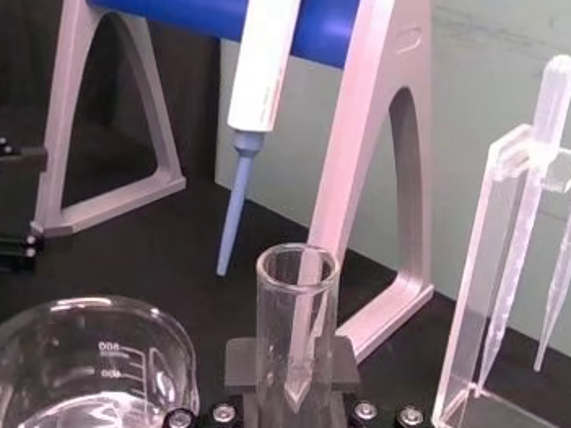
> Does the camera see the upright test tube at 293,326 from a shorter distance than point 235,292? Write 1 for yes and 0 for no.
1
> Does the camera see point 179,181 from a shorter distance than point 514,163? Write 1 for yes and 0 for no.
0
> Does the camera see point 498,336 from a shorter distance than point 389,321? Write 1 for yes and 0 for no.
1
